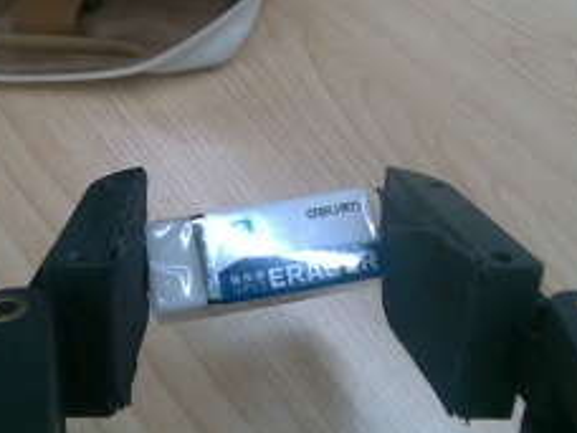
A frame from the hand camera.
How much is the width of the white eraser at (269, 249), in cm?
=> 1.6 cm
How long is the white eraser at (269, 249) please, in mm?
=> 36 mm
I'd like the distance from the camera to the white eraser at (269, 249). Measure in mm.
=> 85 mm
